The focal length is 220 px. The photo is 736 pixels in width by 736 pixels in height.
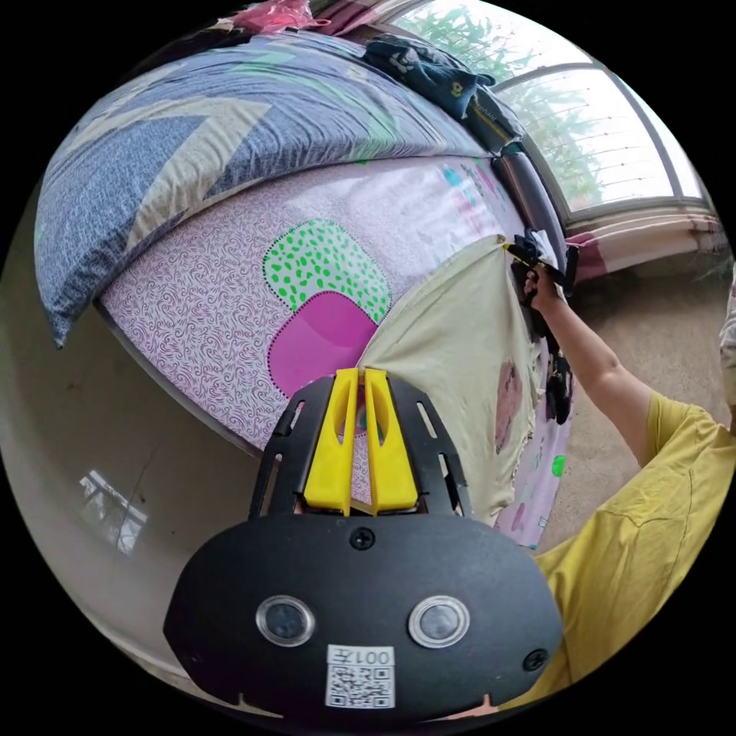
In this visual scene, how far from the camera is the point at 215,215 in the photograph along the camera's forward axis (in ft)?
0.457

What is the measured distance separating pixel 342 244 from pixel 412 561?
27.2cm

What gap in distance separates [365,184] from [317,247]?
16.3cm

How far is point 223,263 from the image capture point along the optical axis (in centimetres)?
15.0

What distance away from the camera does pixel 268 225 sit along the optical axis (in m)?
0.172

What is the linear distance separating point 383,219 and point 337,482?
328mm

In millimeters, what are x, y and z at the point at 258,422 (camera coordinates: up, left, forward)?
(-41, 99, 168)

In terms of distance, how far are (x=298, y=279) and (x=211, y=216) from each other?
0.115 meters

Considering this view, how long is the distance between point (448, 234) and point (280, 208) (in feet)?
1.077

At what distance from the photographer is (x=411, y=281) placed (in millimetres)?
286

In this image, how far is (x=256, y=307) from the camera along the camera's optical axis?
0.169 m

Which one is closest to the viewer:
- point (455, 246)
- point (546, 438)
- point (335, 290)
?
point (335, 290)

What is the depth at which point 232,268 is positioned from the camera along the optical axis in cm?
15.5

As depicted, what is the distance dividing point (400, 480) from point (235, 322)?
17.5 centimetres

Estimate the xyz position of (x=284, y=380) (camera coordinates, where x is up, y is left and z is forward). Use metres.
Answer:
(-0.005, 0.080, 0.183)

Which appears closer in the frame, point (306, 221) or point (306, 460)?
point (306, 460)

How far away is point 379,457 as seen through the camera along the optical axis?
0.076m

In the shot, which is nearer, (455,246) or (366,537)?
(366,537)

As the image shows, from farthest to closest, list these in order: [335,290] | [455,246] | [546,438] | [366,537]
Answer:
[546,438] → [455,246] → [335,290] → [366,537]

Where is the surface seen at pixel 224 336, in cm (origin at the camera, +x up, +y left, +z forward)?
(3.2, 12.4, 15.3)

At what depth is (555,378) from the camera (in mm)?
777

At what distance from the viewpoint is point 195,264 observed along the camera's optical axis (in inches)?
5.30

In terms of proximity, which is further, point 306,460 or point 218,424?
point 218,424
